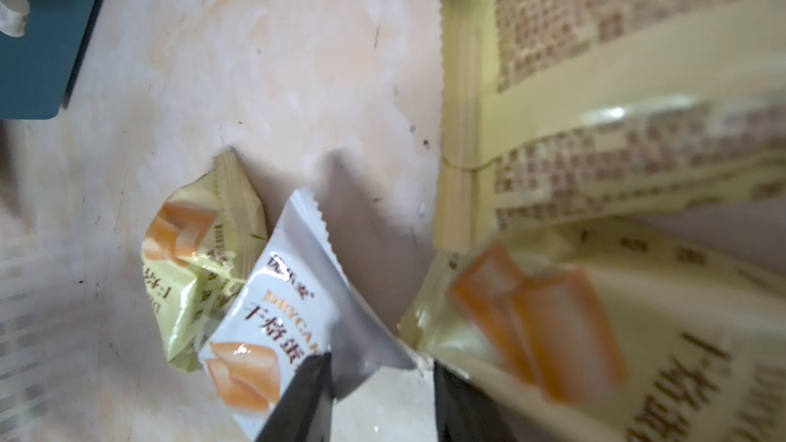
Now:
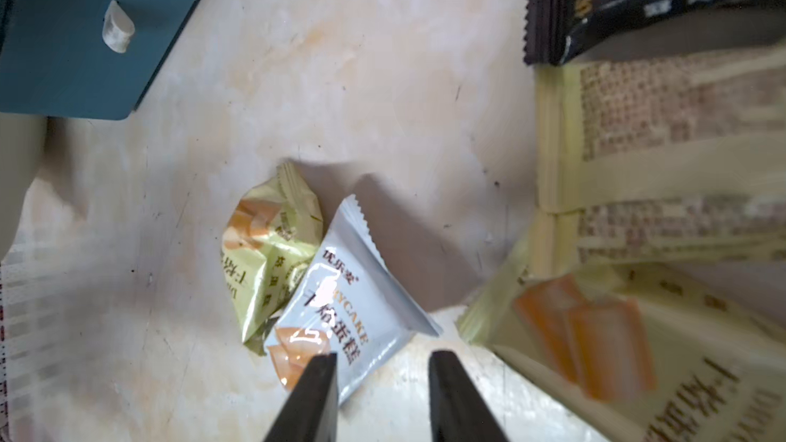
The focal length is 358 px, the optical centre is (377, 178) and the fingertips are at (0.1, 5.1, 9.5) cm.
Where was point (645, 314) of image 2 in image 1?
[600, 284]
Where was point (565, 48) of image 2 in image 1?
out of view
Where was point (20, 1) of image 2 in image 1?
out of view
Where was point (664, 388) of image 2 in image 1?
[639, 379]
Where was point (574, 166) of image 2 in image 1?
[489, 103]
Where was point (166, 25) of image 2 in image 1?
[75, 4]
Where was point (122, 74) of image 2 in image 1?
[33, 64]
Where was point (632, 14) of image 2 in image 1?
out of view
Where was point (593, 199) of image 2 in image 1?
[509, 142]
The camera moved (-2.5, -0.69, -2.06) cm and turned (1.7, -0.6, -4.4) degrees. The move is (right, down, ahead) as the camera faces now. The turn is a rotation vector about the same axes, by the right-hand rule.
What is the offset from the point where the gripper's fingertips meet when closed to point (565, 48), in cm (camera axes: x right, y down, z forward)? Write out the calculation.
In image 1: out of view, so can't triangulate
Depth by eye ≈ 9.3 cm
Right of the camera ≈ 4.9 cm
Down from the camera ≈ -3.2 cm
Offset = (right, down, depth) - fingertips = (4.9, -3.2, 9.3) - (0.1, 5.1, 9.5) = (4.8, -8.3, -0.2) cm
If I closed now, would that point be between the fingertips? no
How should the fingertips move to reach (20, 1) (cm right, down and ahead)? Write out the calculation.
In image 1: out of view, so can't triangulate
Depth by eye ≈ 17.1 cm
Right of the camera ≈ -17.1 cm
Down from the camera ≈ -7.9 cm
Offset = (right, down, depth) - fingertips = (-17.1, -7.9, 17.1) - (0.1, 5.1, 9.5) = (-17.2, -13.0, 7.6) cm
If I closed now, would that point be between the fingertips? no
